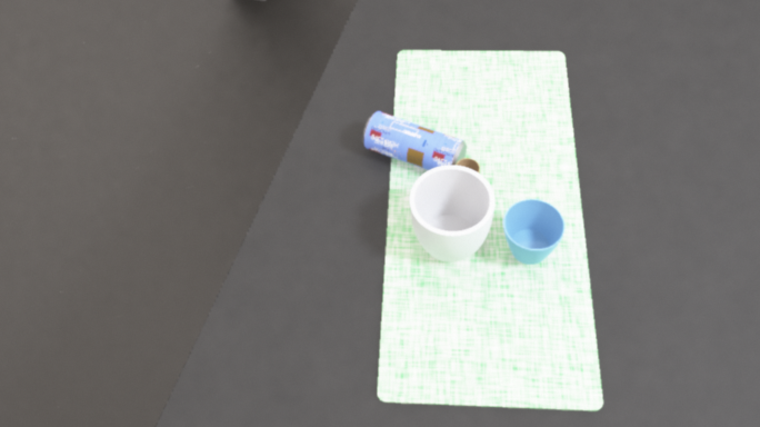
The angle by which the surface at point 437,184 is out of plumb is 3°.
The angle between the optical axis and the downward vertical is 33°.
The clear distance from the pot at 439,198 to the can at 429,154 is 3.4 centimetres.
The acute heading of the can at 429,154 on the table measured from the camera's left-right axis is 26°.
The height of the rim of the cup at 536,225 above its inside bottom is 5.0 centimetres.
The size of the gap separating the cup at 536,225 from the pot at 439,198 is 1.4 centimetres.
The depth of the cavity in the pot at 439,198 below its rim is 8.4 centimetres.
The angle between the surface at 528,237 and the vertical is 90°.
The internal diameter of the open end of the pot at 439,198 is 9.0 centimetres.
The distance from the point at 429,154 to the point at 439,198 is 6.4 centimetres.
